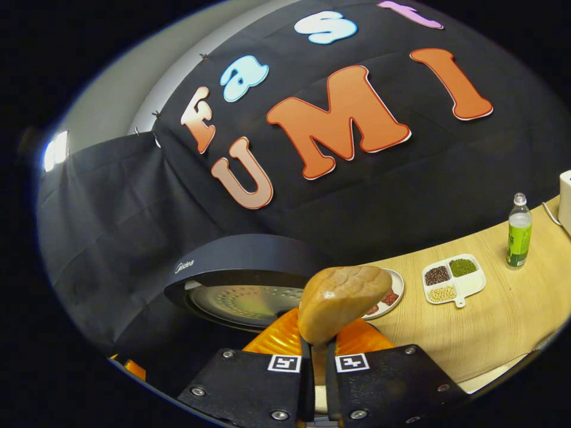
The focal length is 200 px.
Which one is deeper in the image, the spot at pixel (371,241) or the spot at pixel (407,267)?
The spot at pixel (371,241).

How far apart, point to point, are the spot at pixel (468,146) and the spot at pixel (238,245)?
0.608 metres.

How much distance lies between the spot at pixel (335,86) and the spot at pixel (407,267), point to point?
0.664 metres.

